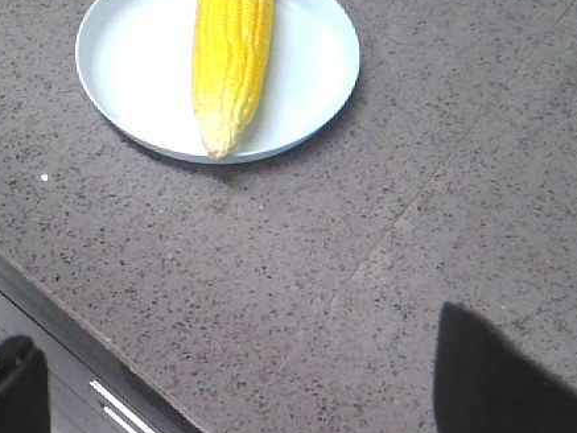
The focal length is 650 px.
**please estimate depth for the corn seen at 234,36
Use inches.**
It's 15.1 inches away.

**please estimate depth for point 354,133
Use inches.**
It's 16.4 inches away.

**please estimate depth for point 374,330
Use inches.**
It's 13.6 inches away.

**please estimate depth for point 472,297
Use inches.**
It's 14.3 inches away.

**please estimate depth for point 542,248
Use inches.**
It's 15.1 inches away.

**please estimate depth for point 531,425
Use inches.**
It's 3.5 inches away.

